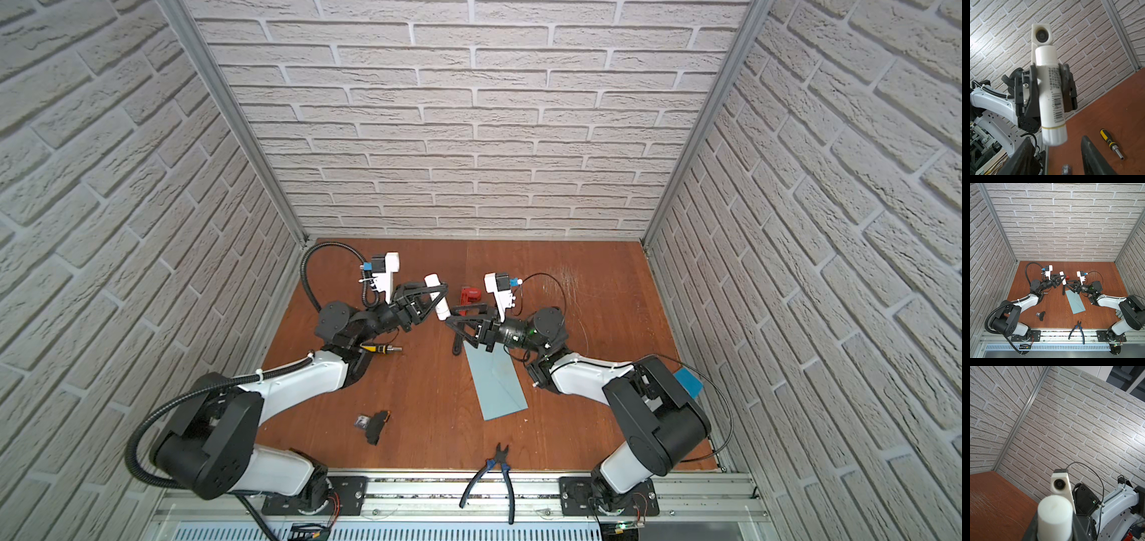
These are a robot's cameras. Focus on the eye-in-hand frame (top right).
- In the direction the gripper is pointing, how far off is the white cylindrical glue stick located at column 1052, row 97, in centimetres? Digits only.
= 1.5
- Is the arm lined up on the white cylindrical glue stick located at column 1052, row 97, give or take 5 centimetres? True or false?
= True
